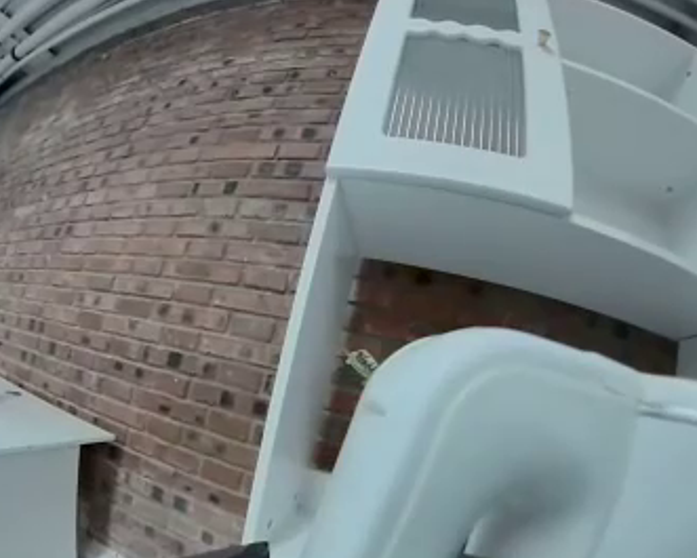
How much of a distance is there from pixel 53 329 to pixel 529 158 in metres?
1.37

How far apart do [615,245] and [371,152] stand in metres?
0.35

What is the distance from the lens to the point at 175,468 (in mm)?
647

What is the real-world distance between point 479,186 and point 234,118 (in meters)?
0.86

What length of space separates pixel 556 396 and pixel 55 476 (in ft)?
3.14

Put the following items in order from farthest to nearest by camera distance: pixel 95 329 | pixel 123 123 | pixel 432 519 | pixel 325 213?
pixel 123 123 > pixel 95 329 > pixel 325 213 > pixel 432 519

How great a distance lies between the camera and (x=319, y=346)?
1.574 ft

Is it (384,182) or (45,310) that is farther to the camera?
(45,310)

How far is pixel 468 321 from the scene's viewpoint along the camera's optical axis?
66.7cm

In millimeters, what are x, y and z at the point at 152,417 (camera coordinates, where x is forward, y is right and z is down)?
(703, -529, 342)

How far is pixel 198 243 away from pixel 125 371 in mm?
422

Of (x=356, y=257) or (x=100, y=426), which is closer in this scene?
(x=356, y=257)

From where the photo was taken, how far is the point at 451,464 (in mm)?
64

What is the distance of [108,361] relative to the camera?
783mm

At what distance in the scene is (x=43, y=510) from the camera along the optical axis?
0.42m

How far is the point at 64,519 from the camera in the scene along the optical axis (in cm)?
47.1

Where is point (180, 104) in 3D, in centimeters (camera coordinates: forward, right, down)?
(106.5, -57.2, -65.6)

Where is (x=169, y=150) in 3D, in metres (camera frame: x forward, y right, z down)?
(0.991, -0.567, -0.452)

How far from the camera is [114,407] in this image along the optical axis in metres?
0.73

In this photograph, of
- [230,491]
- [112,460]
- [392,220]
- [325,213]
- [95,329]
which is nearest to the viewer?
[325,213]

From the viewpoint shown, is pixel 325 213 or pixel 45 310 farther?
pixel 45 310

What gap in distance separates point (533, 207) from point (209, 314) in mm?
716

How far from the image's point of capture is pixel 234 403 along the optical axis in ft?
2.24
